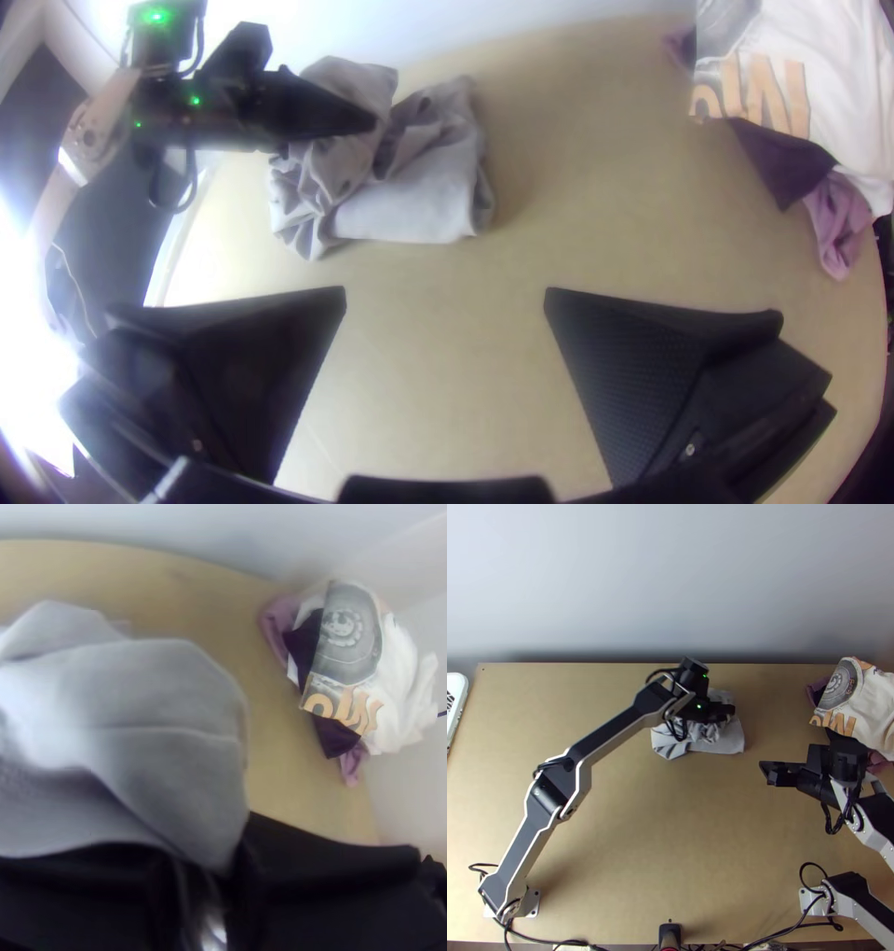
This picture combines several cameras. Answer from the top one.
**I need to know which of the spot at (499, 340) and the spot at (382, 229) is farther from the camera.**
spot at (382, 229)

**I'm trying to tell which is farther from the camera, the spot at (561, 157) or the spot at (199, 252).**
spot at (199, 252)

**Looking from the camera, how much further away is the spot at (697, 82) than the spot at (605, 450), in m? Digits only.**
0.116

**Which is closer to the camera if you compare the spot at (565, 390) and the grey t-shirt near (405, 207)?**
spot at (565, 390)

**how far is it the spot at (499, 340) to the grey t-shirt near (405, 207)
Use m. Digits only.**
0.136

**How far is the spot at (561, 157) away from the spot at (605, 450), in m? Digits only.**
0.244

